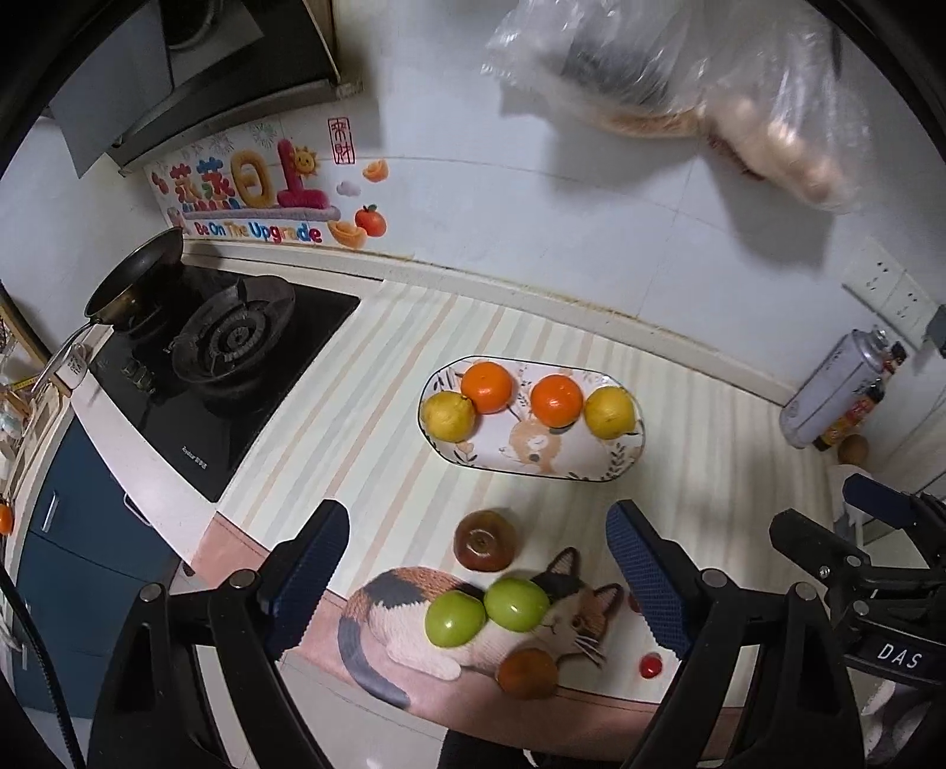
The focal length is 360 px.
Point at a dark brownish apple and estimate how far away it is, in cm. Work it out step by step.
Pixel: (485, 539)
Edge pixels: (453, 541), (520, 541)
Apparent span = 520 − 453 = 67 px
True span ≈ 6.5 cm
Distance from the camera = focal length × true span / apparent span = 360 × 6.5 / 67 = 34.9 cm
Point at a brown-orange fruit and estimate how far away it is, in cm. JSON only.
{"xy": [525, 673], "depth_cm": 25.3}
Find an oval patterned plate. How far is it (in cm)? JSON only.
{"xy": [567, 465], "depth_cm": 40.9}
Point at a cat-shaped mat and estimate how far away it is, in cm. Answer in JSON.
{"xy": [413, 645], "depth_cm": 30.7}
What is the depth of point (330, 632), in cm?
30.8
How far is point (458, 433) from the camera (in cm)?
39.6
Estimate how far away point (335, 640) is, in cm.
30.4
